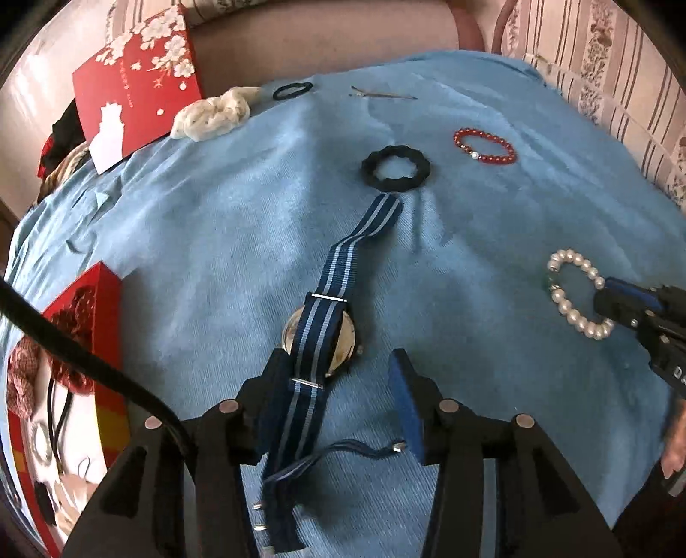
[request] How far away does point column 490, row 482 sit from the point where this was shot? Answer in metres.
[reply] 0.086 metres
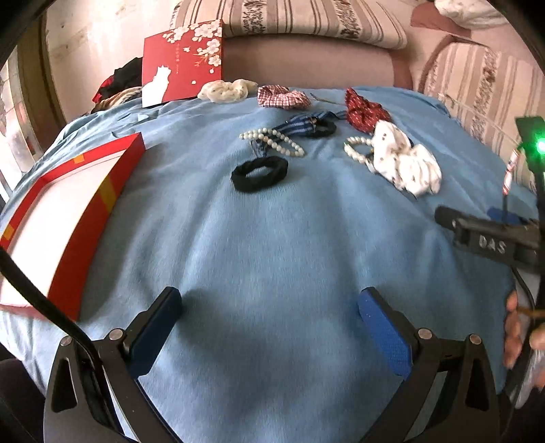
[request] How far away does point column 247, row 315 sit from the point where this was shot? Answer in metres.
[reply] 0.103 metres
